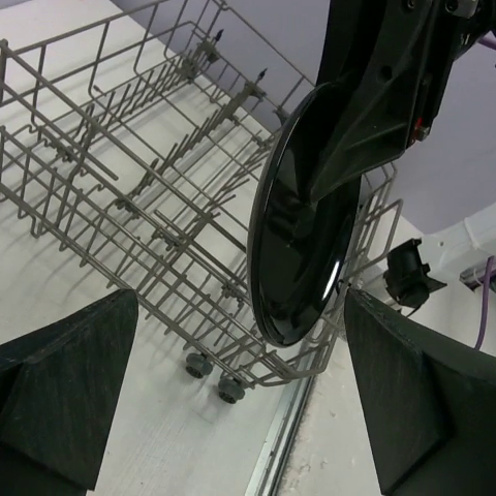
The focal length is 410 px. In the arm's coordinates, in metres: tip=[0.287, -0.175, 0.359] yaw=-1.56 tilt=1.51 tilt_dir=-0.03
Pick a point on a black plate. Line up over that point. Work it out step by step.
Black plate: at (299, 238)
Where the gripper would land: (84, 448)
Error right in the image ≈ 0.064 m
Error up in the image ≈ 0.082 m
Image right, in the arm's axes = (cos(yaw), sin(yaw)) = (cos(-1.56), sin(-1.56)) = (0.011, -1.000)
Image up, in the arm's axes = (-sin(yaw), cos(yaw)) = (1.000, 0.011)
Move = error right × image right + error up × image up = 0.064 × (0.011, -1.000) + 0.082 × (1.000, 0.011) = (0.083, -0.063) m
Goal = tip + move = (0.287, -0.175) + (0.083, -0.063) = (0.370, -0.238) m
Length of the move = √(0.083² + (-0.063)²) = 0.104 m
Lined up before the move (within 0.02 m)? 0.104 ≥ 0.02, so no
